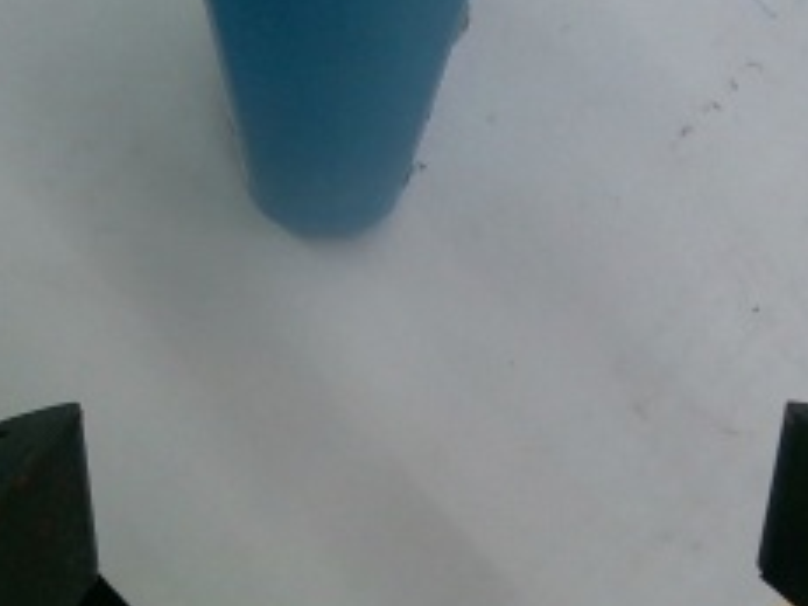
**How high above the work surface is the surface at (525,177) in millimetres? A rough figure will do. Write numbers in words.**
Zero millimetres

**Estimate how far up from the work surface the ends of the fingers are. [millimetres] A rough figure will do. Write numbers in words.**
One hundred millimetres

